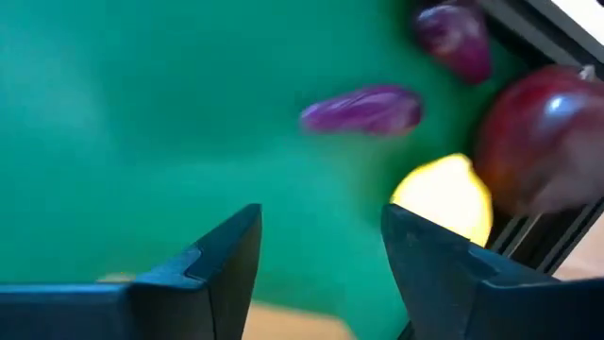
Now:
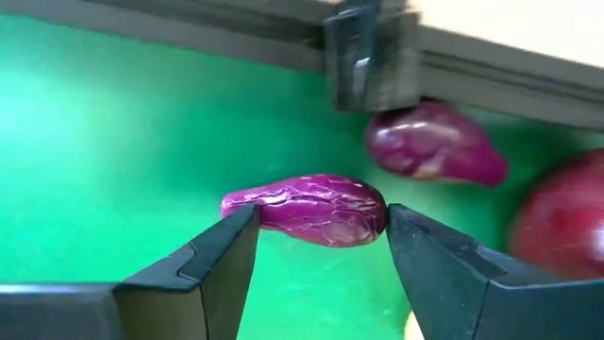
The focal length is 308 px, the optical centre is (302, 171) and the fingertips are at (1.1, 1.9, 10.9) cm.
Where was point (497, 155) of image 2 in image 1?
[487, 55]
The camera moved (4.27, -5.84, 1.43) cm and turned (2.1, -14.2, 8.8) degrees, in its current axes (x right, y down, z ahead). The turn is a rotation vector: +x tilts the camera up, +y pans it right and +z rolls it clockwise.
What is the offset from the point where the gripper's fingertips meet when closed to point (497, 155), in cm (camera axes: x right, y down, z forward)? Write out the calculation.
In image 1: (487, 55)
Lens distortion: small
Corrected for the turn = (487, 55) rotated by (-2.1, 14.2, -8.8) degrees = (582, 7)
Disparity in y = 7 - 155 = -148 px
Pixels from centre = 7 - 171 = -164 px
Depth = (focal length · move down - pixels from centre · move ahead) / disparity = (308 · (-5.84) - (-164) · 1.43) / (-148) = (-1798.72 - (-234.52)) / (-148) = -1564.2 / (-148) = 10.6 cm
Right of the camera = (x - centre x) · depth / focal length = (497 - 302) · 10.6 / 308 = 6.7 cm
Down from the camera = (y - centre y) · depth / focal length = (155 - 171) · 10.6 / 308 = -0.6 cm
Offset = (right, down, depth) - fingertips = (6.7, -0.6, 10.6) - (1.1, 1.9, 10.9) = (5.6, -2.5, -0.3) cm
Between the fingers? no
